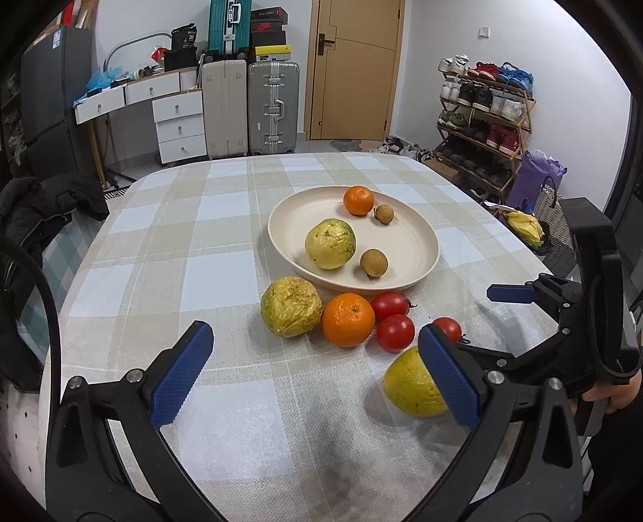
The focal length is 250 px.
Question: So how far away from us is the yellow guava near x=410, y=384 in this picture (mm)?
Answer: 150 millimetres

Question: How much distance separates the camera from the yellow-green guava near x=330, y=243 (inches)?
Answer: 10.4 inches

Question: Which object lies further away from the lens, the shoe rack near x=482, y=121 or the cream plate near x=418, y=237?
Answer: the shoe rack

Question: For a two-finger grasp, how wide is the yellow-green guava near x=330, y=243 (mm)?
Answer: 59 millimetres

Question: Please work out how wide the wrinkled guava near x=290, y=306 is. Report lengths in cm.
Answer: 5.3 centimetres

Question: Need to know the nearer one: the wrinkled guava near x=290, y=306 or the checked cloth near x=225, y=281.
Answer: the wrinkled guava

